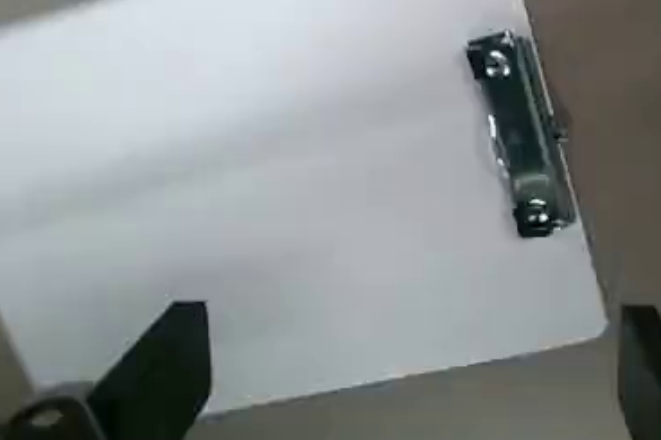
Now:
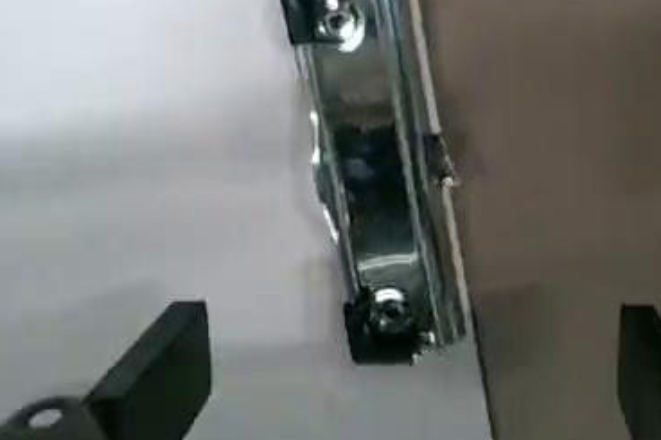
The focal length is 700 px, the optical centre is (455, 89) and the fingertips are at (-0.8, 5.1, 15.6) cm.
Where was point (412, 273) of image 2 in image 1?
[545, 186]
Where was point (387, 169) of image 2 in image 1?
[529, 136]
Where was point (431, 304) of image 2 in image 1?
[558, 202]
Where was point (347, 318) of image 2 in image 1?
[515, 216]
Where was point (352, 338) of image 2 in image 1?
[519, 226]
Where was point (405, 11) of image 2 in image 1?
[530, 56]
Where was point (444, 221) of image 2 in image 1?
[560, 160]
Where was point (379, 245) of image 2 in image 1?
[527, 171]
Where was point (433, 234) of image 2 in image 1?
[556, 164]
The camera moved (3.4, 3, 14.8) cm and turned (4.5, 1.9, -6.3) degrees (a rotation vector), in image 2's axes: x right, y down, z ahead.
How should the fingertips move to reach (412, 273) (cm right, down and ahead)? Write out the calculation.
In image 1: (545, 186)
Lens distortion: small
Without the rotation = (545, 186) rotated by (-4.5, -1.9, 6.3) degrees = (508, 250)
Parallax in x = 508 - 412 = 96 px
Pixels from centre = 508 - 455 = 53 px
Depth = (focal length · move right - pixels from centre · move ahead) / parallax = (700 · 3.4 - 53 · 14.8) / 96 = (2380 - 784.4) / 96 = 1595.6 / 96 = 16.6 cm
Right of the camera = (x - centre x) · depth / focal length = (412 - 455) · 16.6 / 700 = -1.0 cm
Down from the camera = (y - centre y) · depth / focal length = (273 - 89) · 16.6 / 700 = 4.4 cm
Offset = (right, down, depth) - fingertips = (-1.0, 4.4, 16.6) - (-0.8, 5.1, 15.6) = (-0.2, -0.7, 1.0) cm
Would the fingertips close on that exact spot? maybe
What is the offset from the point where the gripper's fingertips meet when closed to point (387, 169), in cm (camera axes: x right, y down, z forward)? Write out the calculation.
In image 1: (529, 136)
Lens distortion: small
Without the rotation = (529, 136) rotated by (-4.5, -1.9, 6.3) degrees = (498, 198)
Parallax in x = 498 - 387 = 111 px
Pixels from centre = 498 - 455 = 43 px
Depth = (focal length · move right - pixels from centre · move ahead) / parallax = (700 · 3.4 - 43 · 14.8) / 111 = (2380 - 636.4) / 111 = 1743.6 / 111 = 15.7 cm
Right of the camera = (x - centre x) · depth / focal length = (387 - 455) · 15.7 / 700 = -1.5 cm
Down from the camera = (y - centre y) · depth / focal length = (169 - 89) · 15.7 / 700 = 1.8 cm
Offset = (right, down, depth) - fingertips = (-1.5, 1.8, 15.7) - (-0.8, 5.1, 15.6) = (-0.7, -3.3, 0.1) cm
Would the fingertips close on that exact spot? no
